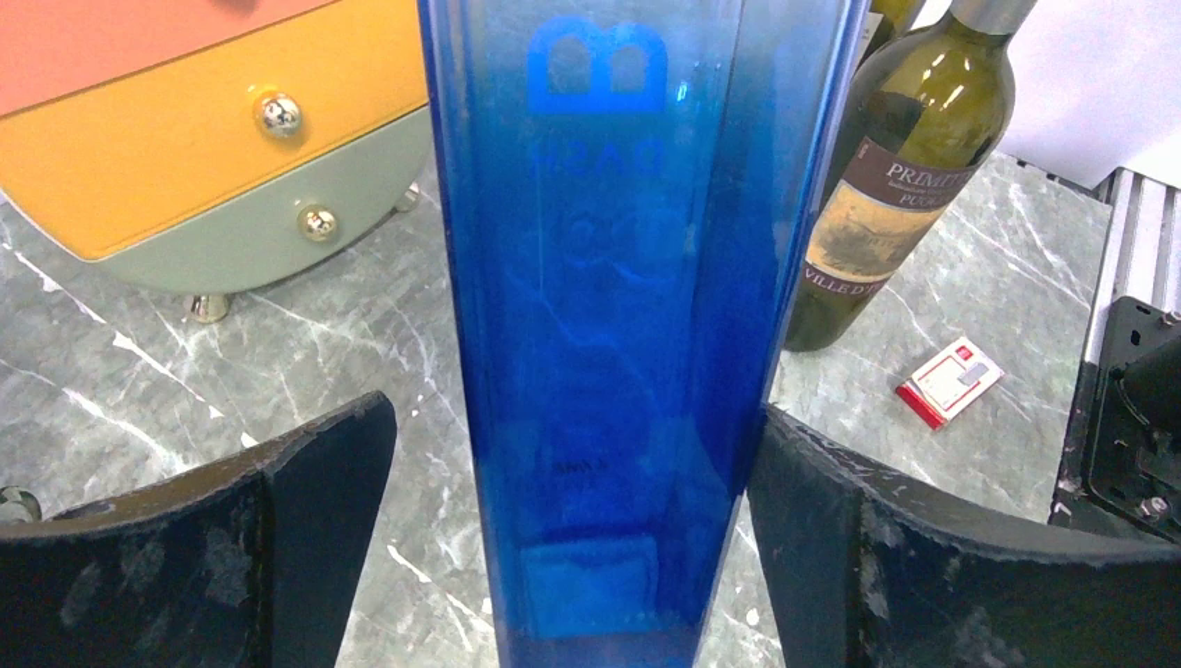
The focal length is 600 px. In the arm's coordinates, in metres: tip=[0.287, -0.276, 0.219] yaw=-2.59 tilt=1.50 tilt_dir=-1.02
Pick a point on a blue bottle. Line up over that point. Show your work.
Blue bottle: at (632, 114)
Spot straight below the gripper: (564, 408)
Error right in the picture: about 0.005 m
Error up in the picture: about 0.004 m
Picture right, in the arm's axes = (cos(yaw), sin(yaw)) = (cos(-2.59), sin(-2.59)) = (-0.852, -0.524)
Picture up, in the arm's axes = (-sin(yaw), cos(yaw)) = (0.524, -0.852)
Move = error right * picture right + error up * picture up = 0.005 * (-0.852, -0.524) + 0.004 * (0.524, -0.852) = (-0.002, -0.006) m
New position = tip + move = (0.287, -0.276) + (-0.002, -0.006) = (0.285, -0.282) m
Distance to move = sqrt((-0.002)^2 + (-0.006)^2) = 0.006 m
Lined up before moving (within 0.02 m)? 0.006 < 0.02, so yes
